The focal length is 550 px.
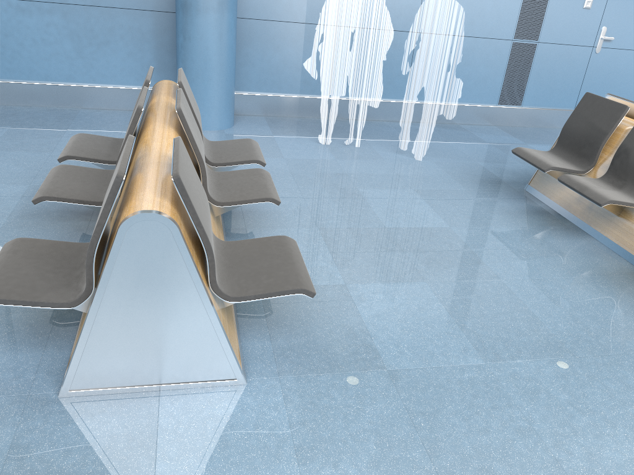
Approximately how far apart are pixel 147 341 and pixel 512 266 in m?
2.37

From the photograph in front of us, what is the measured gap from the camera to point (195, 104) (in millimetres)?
3769

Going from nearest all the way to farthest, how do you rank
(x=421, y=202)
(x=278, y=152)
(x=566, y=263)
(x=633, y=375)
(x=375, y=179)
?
(x=633, y=375), (x=566, y=263), (x=421, y=202), (x=375, y=179), (x=278, y=152)

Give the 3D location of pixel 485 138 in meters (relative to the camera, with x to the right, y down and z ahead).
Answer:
(1.95, -1.15, 6.38)

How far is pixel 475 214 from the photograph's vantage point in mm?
4253

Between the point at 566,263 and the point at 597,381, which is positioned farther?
the point at 566,263

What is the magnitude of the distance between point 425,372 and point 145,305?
1265 mm

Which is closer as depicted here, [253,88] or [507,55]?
[253,88]

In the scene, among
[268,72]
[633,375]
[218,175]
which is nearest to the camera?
[633,375]

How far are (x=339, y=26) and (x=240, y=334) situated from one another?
11.4 feet

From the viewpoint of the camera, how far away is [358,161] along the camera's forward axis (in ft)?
16.9

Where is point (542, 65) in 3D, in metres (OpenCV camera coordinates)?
(2.80, -2.14, 6.82)

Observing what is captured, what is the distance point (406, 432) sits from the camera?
2149 mm

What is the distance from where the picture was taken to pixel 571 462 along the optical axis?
2090mm

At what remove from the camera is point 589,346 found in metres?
2.79

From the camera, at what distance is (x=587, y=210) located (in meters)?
4.19

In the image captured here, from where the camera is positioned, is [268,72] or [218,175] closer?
[218,175]

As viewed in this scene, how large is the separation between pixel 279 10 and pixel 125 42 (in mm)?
1654

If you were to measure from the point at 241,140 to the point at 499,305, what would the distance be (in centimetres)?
215

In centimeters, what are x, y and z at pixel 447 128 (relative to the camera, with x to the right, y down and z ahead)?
(158, -133, 666)

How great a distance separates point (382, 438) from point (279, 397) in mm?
445

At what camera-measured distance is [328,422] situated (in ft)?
7.07

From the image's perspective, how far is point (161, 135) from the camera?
2682mm
